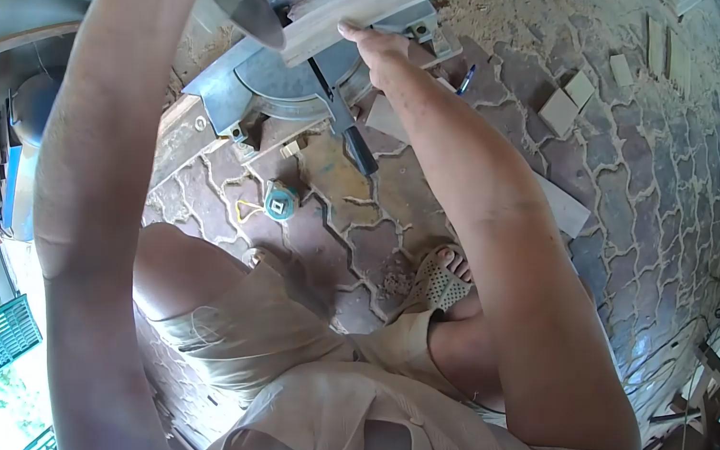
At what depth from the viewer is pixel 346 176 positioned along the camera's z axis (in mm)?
591

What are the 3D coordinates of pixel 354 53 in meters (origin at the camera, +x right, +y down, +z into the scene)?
(-0.004, -0.271, 0.412)

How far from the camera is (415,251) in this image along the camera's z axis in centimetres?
61.8

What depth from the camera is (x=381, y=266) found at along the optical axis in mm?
629

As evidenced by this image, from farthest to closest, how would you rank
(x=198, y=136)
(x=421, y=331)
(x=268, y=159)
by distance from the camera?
(x=268, y=159)
(x=198, y=136)
(x=421, y=331)

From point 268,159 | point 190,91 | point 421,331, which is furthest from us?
point 268,159

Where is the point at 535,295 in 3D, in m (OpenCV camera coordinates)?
(0.123, 0.049, 0.175)

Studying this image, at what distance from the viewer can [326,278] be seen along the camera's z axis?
66.1 centimetres

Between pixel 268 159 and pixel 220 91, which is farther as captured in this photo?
pixel 268 159

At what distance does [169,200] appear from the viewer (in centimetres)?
69.4

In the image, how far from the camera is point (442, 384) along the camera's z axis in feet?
0.947

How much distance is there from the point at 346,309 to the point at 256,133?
44.6 centimetres

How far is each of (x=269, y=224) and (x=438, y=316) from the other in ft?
1.396

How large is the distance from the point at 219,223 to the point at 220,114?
0.294m

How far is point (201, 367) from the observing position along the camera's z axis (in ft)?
1.064

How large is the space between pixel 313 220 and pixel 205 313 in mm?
350

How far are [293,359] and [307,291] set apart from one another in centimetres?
29.6

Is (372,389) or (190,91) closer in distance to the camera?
(372,389)

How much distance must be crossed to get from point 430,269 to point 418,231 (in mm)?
82

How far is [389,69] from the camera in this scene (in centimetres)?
32.8

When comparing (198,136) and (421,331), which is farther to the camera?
(198,136)

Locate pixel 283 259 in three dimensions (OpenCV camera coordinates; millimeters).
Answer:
(-175, 81, 663)

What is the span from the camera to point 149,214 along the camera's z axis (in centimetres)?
72.0
